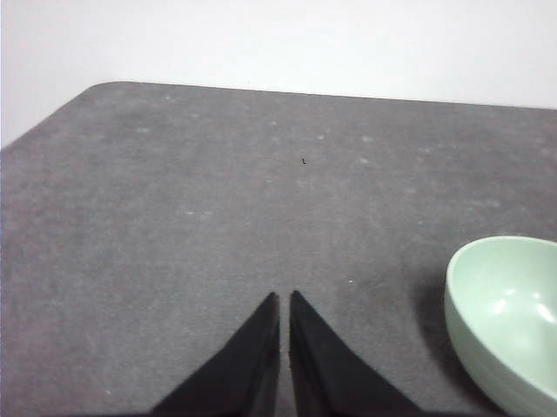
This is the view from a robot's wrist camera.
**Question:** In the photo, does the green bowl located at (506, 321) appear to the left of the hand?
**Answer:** No.

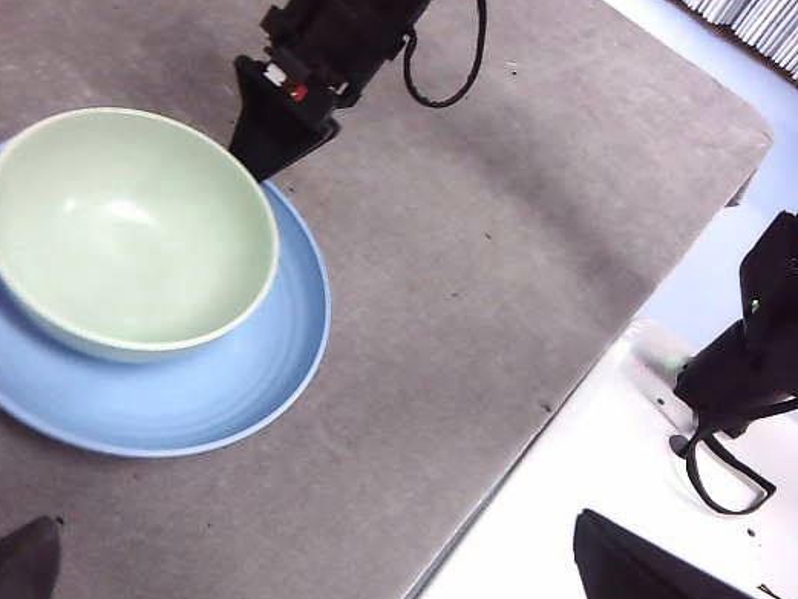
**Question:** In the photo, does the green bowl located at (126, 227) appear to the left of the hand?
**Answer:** Yes.

